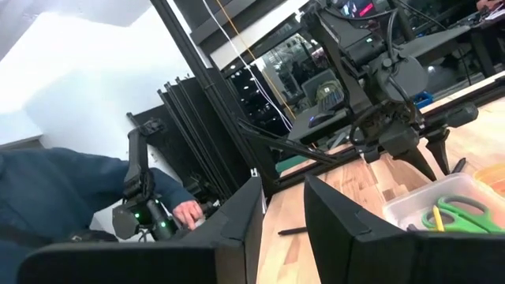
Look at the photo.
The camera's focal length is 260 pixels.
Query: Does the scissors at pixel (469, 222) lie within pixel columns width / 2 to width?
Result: Yes
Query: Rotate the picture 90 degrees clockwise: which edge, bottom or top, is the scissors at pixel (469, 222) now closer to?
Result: Bottom
